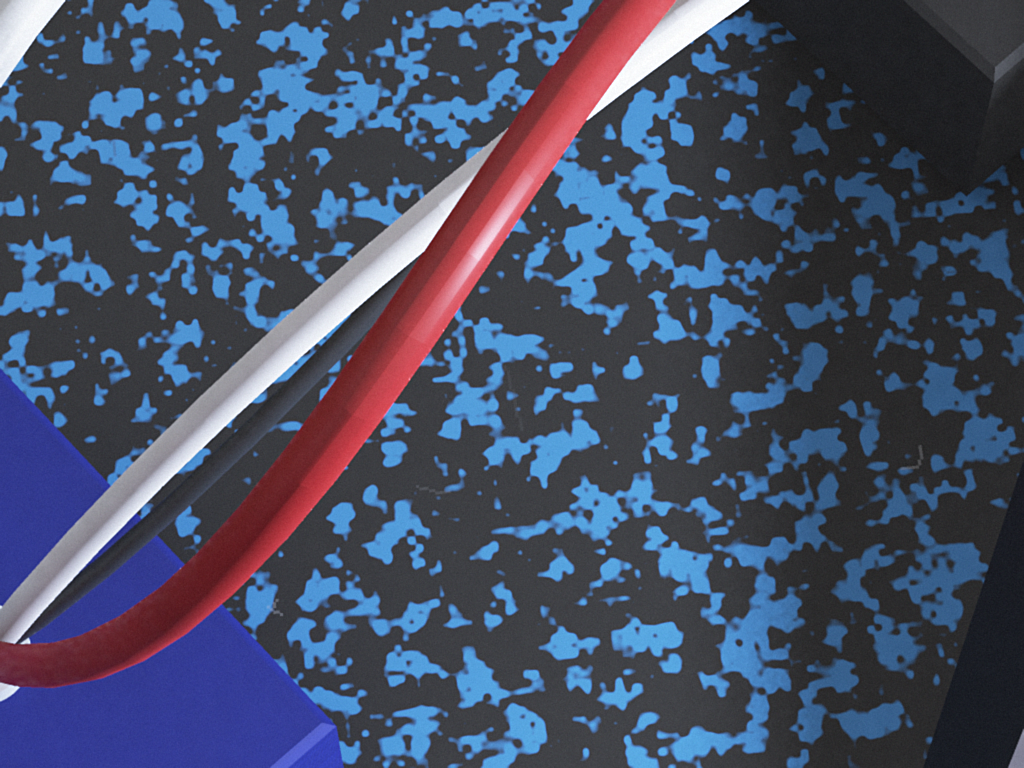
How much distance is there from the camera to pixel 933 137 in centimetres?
84.6

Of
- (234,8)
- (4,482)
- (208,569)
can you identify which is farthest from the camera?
(234,8)

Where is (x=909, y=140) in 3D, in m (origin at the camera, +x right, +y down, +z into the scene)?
(0.094, -0.058, 0.858)

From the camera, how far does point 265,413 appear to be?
0.649m

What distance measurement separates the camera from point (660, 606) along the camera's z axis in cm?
81.7

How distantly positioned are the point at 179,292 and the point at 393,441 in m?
0.063

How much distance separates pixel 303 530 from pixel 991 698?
45.5 cm

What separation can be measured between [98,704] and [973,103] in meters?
0.240

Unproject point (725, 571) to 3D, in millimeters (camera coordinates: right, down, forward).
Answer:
(48, 42, 820)

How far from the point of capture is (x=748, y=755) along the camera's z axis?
0.803m

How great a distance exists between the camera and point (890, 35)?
0.827m

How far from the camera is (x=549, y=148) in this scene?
0.482 meters

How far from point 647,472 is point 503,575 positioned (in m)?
0.041

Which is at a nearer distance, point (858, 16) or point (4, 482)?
point (4, 482)

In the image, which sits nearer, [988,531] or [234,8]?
[988,531]

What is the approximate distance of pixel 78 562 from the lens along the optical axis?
672 mm

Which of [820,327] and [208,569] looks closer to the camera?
[208,569]

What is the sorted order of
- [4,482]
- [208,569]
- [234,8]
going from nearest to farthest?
1. [208,569]
2. [4,482]
3. [234,8]

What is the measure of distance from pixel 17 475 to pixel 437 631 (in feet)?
0.355

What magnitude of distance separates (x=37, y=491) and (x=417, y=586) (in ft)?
0.329

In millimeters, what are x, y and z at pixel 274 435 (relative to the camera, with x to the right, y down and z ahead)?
(-55, 12, 834)

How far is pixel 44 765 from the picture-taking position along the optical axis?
2.420 feet

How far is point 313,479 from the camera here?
0.491 meters
